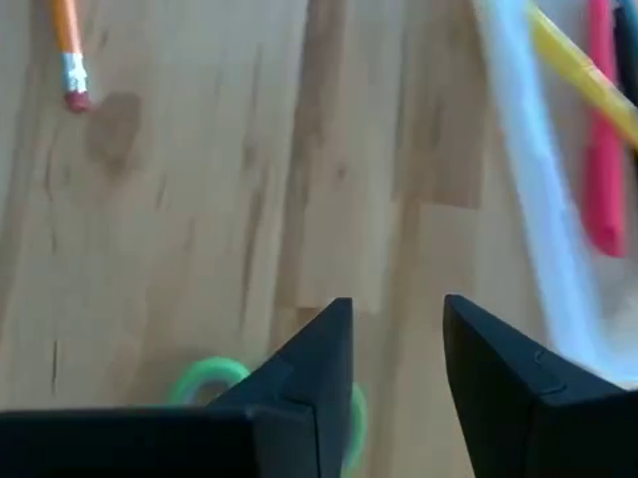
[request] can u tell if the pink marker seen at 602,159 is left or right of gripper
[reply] Right
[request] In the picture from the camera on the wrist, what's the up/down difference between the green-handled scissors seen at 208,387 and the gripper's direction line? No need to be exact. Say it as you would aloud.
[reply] Two inches down
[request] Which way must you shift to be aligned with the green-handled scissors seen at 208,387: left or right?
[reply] Left
